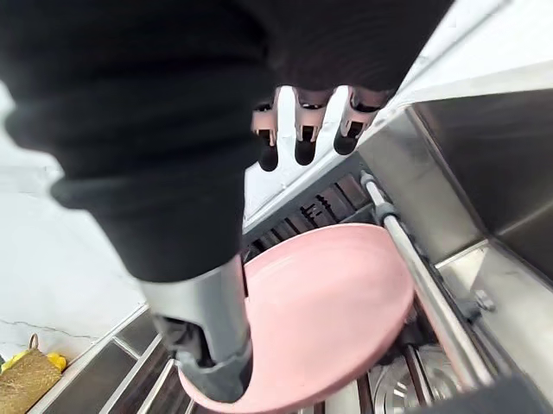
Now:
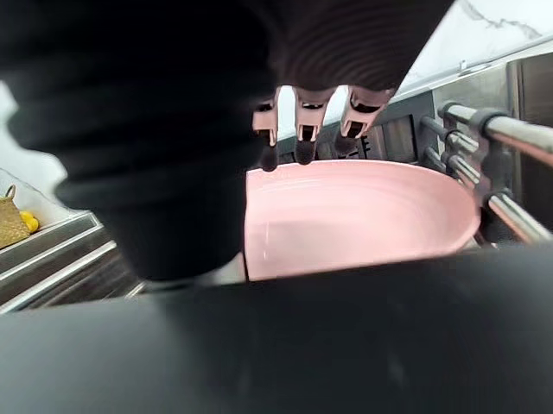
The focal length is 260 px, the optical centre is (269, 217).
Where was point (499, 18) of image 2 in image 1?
hidden
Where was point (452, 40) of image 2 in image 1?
hidden
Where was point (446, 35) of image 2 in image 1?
hidden
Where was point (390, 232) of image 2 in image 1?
[359, 283]
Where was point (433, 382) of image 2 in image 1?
out of view
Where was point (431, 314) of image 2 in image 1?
out of view
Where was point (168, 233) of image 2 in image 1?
on the gripper
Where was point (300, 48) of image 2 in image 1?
on the gripper
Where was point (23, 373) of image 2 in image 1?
out of view
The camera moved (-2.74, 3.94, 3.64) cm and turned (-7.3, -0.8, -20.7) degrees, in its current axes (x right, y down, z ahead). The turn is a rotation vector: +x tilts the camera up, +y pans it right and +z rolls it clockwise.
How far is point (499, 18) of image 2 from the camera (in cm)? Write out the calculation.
Same point in image 1: hidden, so can't triangulate
Depth ≈ 34.6 cm
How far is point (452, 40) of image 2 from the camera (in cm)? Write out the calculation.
Same point in image 1: hidden, so can't triangulate
Depth ≈ 37.2 cm
